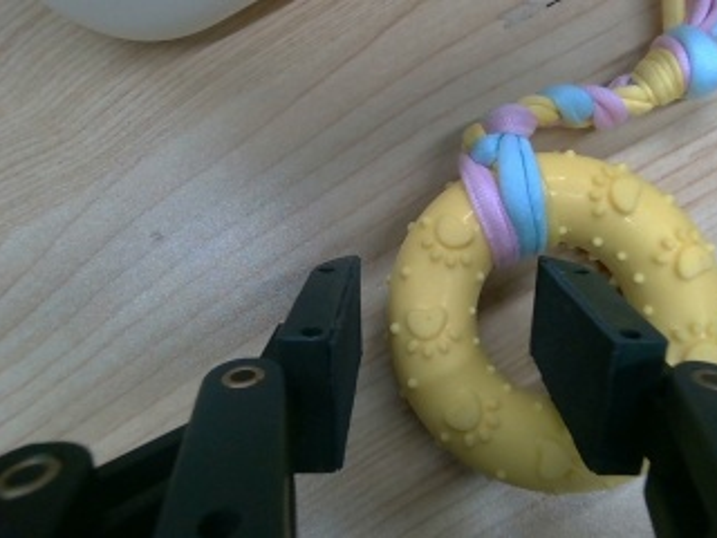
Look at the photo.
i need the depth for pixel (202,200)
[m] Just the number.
0.126
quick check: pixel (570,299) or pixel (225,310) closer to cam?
pixel (570,299)
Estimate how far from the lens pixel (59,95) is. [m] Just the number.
0.135
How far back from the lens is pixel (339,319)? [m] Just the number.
0.077
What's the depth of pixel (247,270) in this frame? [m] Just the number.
0.122
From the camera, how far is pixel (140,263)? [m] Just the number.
0.126
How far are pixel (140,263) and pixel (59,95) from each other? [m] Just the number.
0.052
